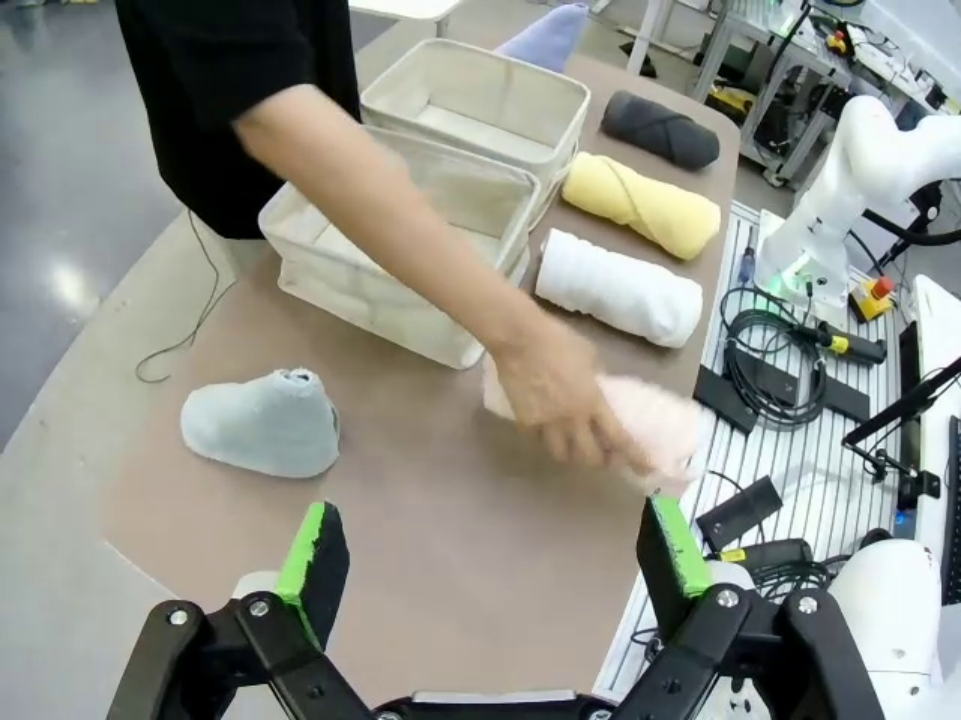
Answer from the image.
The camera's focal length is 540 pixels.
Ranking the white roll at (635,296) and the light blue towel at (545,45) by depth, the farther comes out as the light blue towel.
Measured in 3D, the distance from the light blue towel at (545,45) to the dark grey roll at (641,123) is 0.214 m.
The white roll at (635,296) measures 0.085 m across.
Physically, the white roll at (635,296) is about 0.208 m in length.
